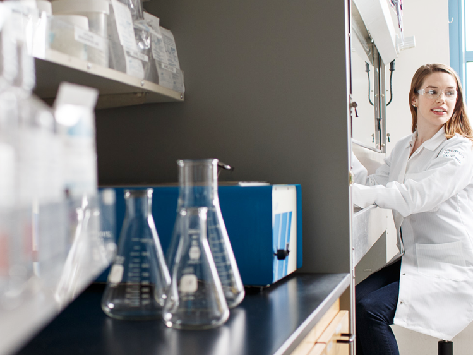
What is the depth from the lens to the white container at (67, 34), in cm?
73.1
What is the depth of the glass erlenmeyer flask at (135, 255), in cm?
73.8
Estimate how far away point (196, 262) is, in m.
0.69
